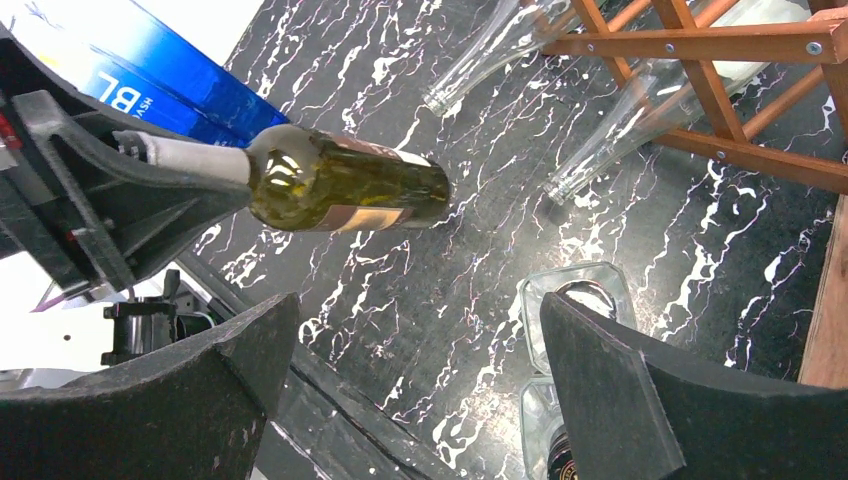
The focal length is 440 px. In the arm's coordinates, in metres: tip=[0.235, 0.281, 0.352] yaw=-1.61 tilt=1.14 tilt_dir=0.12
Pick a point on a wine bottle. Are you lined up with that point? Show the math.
Wine bottle: at (344, 184)
Spot straight below the gripper: (522, 334)
Offset right in the picture ~ -0.094 m
Offset up in the picture ~ 0.096 m
Picture right, in the arm's axes = (cos(yaw), sin(yaw)) = (cos(-1.61), sin(-1.61)) = (-0.039, -0.999)
Picture up, in the arm's axes = (-sin(yaw), cos(yaw)) = (0.999, -0.039)
Move = offset right * picture right + offset up * picture up = -0.094 * (-0.039, -0.999) + 0.096 * (0.999, -0.039) = (0.100, 0.090) m
New position = tip + move = (0.235, 0.281) + (0.100, 0.090) = (0.335, 0.371) m
Length of the move = sqrt(0.100**2 + 0.090**2) = 0.135 m
Lined up (within 0.02 m)? 0.135 >= 0.02, so no
